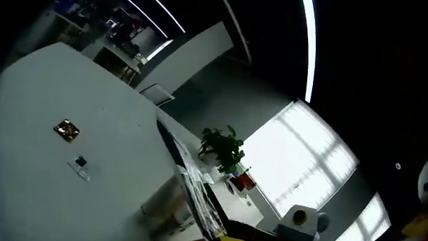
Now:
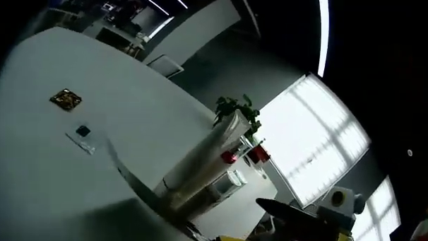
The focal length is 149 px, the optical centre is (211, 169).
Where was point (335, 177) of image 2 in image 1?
[322, 200]
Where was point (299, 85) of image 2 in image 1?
[286, 112]
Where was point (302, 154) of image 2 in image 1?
[289, 180]
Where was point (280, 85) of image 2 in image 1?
[268, 112]
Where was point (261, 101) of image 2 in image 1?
[248, 130]
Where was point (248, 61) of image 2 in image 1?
[239, 89]
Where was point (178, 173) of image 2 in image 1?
[153, 202]
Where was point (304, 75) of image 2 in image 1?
[291, 102]
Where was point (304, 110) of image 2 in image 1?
[291, 137]
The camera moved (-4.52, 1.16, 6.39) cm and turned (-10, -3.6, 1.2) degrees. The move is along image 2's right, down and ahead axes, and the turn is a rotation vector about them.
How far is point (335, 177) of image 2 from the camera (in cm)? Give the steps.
In image 1: (322, 200)
Lens distortion: too large to triangulate
Depth by eye ≈ 181.5 cm
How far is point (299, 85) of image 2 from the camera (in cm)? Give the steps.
In image 1: (286, 112)
Lens distortion: too large to triangulate
Depth by eye ≈ 208.1 cm
